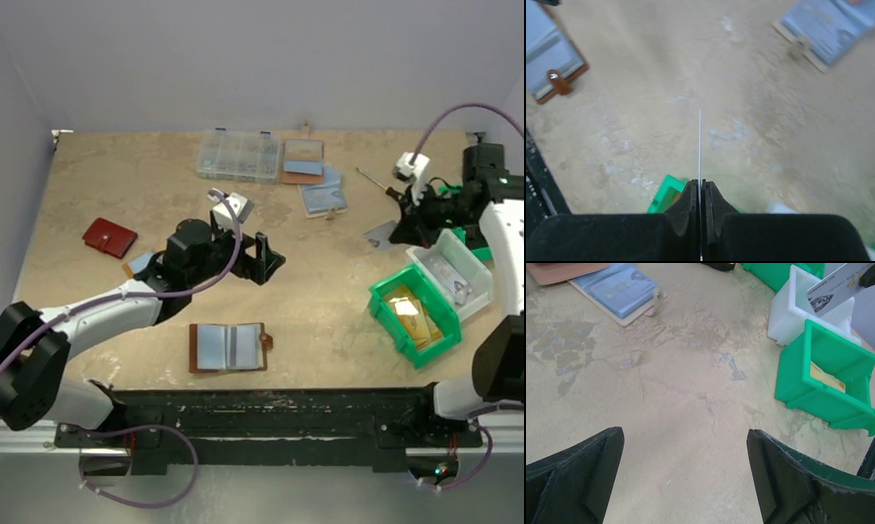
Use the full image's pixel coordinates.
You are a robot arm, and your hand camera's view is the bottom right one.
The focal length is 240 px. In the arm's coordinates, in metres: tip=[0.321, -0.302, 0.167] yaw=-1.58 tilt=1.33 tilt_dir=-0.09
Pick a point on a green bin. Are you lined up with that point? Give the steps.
Green bin: at (826, 376)
Where the gripper would land, going straight down: (651, 472)
Offset right in the image ≈ 0.298 m
Offset up in the image ≈ 0.178 m
Image right, in the arm's axes = (cos(yaw), sin(yaw)) = (cos(-1.58), sin(-1.58)) = (-0.009, -1.000)
Image up, in the arm's axes = (-sin(yaw), cos(yaw)) = (1.000, -0.009)
Move = offset right × image right + offset up × image up = 0.298 × (-0.009, -1.000) + 0.178 × (1.000, -0.009) = (0.175, -0.300) m
Target = tip + move = (0.321, -0.302) + (0.175, -0.300) = (0.496, -0.602) m
Length of the move = √(0.175² + (-0.300)²) = 0.347 m
Lined up (within 0.02 m)? 0.347 ≥ 0.02, so no
